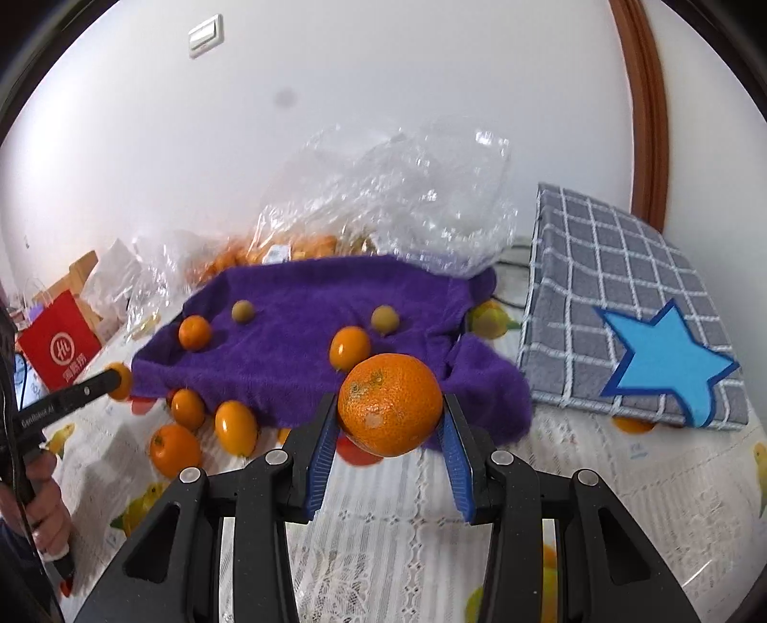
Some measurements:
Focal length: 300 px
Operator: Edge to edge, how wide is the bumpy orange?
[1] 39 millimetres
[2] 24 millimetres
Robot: 1
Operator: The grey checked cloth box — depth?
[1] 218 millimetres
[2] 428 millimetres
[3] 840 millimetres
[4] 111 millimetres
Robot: 1
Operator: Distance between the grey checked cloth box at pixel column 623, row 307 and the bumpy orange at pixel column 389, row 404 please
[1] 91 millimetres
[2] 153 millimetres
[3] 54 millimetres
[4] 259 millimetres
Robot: 4
